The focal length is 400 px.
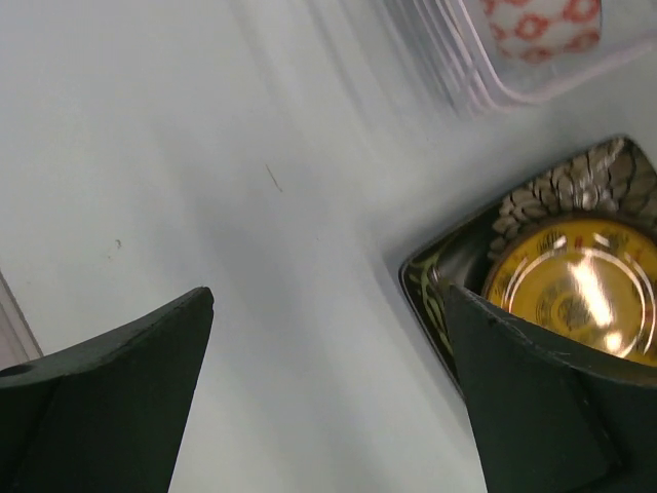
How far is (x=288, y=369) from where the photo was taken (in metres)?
0.328

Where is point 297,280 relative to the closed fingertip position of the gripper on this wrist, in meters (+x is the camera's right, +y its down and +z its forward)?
(-0.026, 0.007, 0.175)

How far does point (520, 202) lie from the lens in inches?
11.63

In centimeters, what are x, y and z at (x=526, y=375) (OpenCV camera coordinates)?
(4.2, 2.7, 8.7)

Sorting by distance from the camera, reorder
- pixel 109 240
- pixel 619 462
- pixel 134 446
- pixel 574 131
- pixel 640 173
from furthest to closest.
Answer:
pixel 109 240 → pixel 574 131 → pixel 640 173 → pixel 134 446 → pixel 619 462

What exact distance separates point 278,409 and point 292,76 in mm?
270

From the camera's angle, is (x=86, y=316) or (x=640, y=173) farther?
(x=86, y=316)

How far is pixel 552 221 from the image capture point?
0.297m

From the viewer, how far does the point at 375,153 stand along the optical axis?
316 millimetres

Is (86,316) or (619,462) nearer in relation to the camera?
(619,462)

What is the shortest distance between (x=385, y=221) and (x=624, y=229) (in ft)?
0.576

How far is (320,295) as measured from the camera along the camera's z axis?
0.324m

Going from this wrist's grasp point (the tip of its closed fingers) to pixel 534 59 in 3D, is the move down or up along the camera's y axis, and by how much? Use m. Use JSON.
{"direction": "up", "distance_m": 0.129}

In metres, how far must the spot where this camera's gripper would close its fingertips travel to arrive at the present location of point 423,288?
0.165

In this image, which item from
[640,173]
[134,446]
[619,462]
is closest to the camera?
[619,462]

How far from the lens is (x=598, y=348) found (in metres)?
0.301

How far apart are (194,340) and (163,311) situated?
1.8cm

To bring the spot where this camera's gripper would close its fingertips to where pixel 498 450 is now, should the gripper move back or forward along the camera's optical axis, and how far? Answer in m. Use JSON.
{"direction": "back", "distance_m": 0.047}

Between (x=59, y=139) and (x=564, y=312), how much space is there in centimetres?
42.7

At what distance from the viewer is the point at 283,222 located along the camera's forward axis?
32.3 cm

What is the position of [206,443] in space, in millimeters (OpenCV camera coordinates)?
(-105, 162, 334)

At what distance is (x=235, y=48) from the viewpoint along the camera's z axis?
0.319 m

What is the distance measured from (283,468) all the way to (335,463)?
4.3 centimetres

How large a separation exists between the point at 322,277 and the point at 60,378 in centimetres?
25.7

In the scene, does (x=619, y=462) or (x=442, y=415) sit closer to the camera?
(x=619, y=462)

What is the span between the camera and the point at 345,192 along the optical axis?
0.319 m

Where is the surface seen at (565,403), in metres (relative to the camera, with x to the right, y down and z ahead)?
(0.043, 0.028, 0.072)
